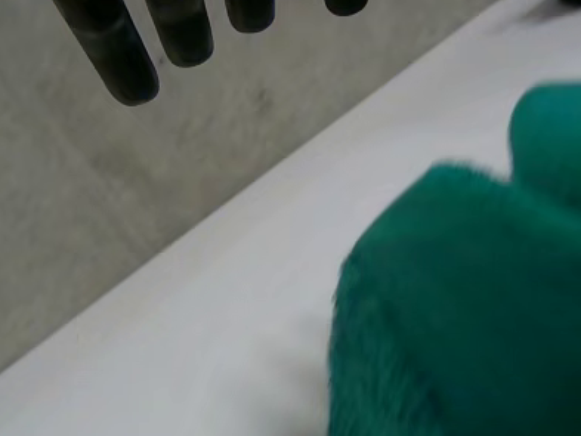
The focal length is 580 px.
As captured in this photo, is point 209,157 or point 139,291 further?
point 209,157

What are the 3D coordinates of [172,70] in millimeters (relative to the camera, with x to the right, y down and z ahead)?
(-127, -162, 660)

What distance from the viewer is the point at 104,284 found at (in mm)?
639

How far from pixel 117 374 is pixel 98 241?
0.861ft

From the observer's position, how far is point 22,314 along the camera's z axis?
608 mm

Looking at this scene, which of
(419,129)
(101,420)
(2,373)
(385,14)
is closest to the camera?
(101,420)

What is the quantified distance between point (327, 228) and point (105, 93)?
34.0 cm

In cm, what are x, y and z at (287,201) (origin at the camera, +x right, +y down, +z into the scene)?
(-0.1, -1.4, 53.0)

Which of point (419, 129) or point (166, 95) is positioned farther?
point (166, 95)

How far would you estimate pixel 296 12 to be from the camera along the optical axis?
2.368ft

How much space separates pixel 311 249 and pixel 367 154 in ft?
0.505

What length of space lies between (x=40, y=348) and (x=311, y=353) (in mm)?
413

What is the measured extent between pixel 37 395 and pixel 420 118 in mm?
386

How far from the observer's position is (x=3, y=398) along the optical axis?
20.11 inches

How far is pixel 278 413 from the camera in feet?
0.823

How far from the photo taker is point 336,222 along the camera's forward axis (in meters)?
0.410

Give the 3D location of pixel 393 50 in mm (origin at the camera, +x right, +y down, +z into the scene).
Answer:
(142, -228, 785)

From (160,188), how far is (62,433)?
0.337 m

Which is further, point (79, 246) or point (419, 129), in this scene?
point (79, 246)

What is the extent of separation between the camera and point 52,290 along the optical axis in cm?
61.9

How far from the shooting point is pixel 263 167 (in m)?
0.710

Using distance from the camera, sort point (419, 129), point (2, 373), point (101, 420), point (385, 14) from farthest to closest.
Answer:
point (385, 14) > point (2, 373) > point (419, 129) > point (101, 420)

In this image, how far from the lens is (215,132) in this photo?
68.4 centimetres
